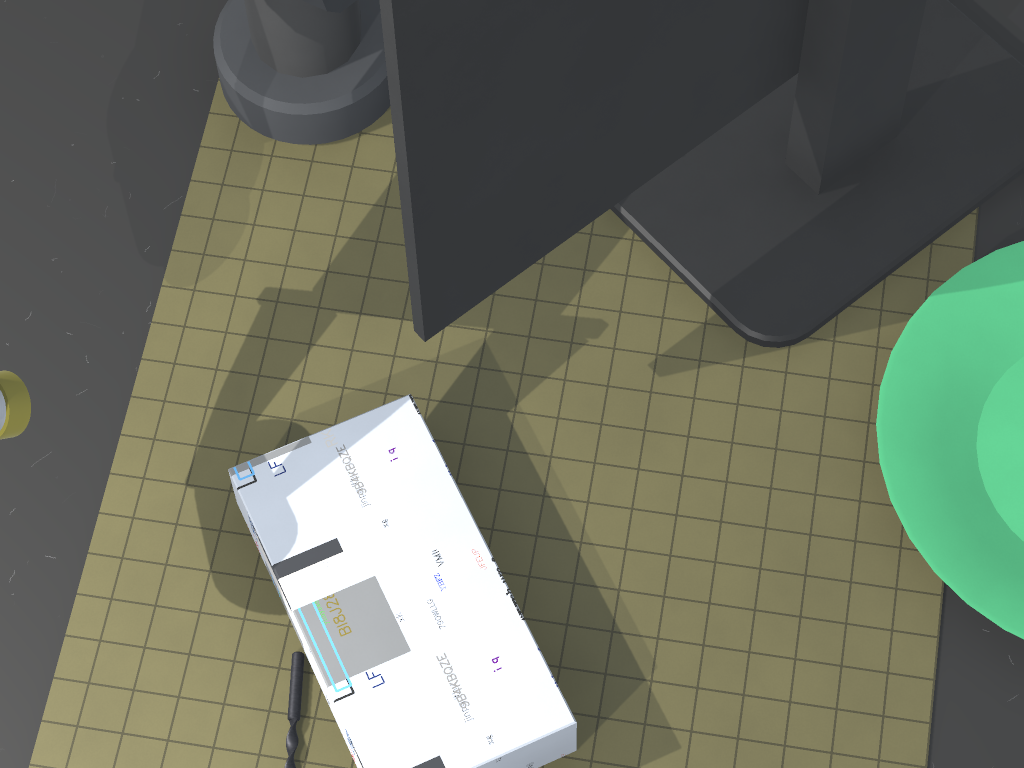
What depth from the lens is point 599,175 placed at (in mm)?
1106

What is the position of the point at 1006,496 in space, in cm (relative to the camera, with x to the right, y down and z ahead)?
(23.5, 5.3, 115.4)

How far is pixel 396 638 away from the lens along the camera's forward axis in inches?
42.87

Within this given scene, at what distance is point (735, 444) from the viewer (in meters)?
1.174

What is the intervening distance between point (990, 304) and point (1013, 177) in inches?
3.27

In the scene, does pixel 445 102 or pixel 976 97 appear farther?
pixel 976 97

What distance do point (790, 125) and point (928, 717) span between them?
32.3 cm

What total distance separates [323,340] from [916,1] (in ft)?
1.087

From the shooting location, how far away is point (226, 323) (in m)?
1.211

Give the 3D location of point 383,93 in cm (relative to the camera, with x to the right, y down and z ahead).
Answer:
(-6.6, -15.0, 125.1)

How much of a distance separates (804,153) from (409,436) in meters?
0.252

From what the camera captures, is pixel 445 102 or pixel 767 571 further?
pixel 767 571

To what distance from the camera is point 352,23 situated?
4.027 ft

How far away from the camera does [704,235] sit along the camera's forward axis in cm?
122.0

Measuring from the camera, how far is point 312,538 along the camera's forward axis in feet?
3.652

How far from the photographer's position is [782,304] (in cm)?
120.0

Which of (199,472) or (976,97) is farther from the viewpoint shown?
(976,97)
